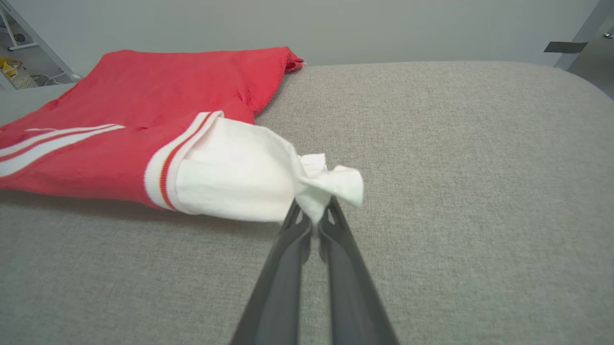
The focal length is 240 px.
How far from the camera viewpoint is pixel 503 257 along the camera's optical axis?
0.457 ft

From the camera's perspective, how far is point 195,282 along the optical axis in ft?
0.48

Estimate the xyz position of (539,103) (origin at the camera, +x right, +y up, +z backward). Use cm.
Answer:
(22.8, 6.6, -22.0)

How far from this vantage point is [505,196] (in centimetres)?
16.2

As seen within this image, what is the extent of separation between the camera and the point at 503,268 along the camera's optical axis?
0.14 metres

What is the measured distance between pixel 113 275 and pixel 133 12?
55.9 centimetres

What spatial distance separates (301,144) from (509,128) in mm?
182

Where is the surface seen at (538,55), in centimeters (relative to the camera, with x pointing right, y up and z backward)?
(43.4, 21.8, -41.7)

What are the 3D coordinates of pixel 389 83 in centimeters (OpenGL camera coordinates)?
(9.2, 9.8, -25.8)

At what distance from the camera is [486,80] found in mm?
249

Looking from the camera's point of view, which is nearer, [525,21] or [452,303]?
[452,303]

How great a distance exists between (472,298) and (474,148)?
117mm

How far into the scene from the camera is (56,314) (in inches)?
5.63

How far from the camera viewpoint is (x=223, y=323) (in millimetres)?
132

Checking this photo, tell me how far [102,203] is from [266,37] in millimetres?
421

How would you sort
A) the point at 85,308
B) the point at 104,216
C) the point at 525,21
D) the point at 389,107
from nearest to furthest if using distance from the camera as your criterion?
the point at 85,308
the point at 104,216
the point at 389,107
the point at 525,21

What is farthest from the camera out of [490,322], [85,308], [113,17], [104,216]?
[113,17]

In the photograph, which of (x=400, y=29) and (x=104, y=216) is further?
(x=400, y=29)

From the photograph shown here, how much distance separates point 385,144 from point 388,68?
5.34 inches

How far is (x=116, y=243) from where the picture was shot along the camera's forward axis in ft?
0.55

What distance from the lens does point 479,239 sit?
0.15m

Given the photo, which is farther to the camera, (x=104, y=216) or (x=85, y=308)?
(x=104, y=216)

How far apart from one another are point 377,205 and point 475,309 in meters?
0.08
